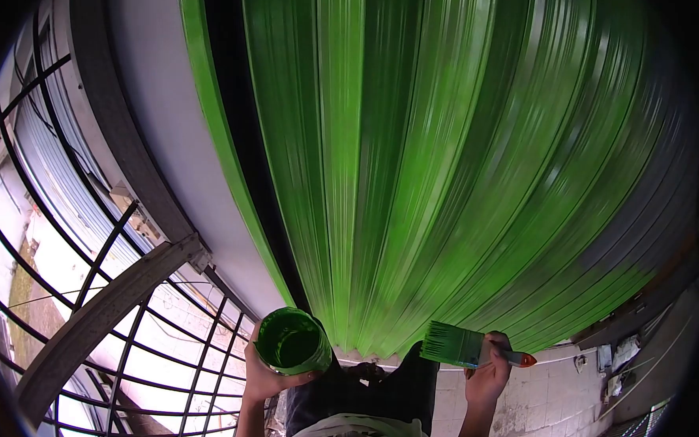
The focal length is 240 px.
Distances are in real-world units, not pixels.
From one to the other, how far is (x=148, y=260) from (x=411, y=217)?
0.63 metres

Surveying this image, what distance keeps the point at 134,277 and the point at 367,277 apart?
0.69 m

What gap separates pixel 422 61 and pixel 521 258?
567 mm

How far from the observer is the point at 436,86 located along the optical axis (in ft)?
1.01

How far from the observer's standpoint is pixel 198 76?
0.25 meters

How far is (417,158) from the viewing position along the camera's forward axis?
42.2cm

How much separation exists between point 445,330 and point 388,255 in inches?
16.89

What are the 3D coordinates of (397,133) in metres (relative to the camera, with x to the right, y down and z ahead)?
(0.085, -0.149, 0.404)

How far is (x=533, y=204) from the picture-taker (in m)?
0.45

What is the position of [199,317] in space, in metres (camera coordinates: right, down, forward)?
(-1.413, 0.933, 1.842)

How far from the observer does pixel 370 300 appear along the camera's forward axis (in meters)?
0.96

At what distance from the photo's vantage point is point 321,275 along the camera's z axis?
0.83m

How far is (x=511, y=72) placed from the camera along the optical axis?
265mm

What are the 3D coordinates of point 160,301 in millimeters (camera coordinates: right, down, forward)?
(-1930, 847, 1818)

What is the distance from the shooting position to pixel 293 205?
534 millimetres

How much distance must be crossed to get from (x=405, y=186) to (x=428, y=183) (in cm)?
6.8

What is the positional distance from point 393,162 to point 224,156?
0.31m

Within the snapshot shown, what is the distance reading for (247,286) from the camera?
0.81 meters
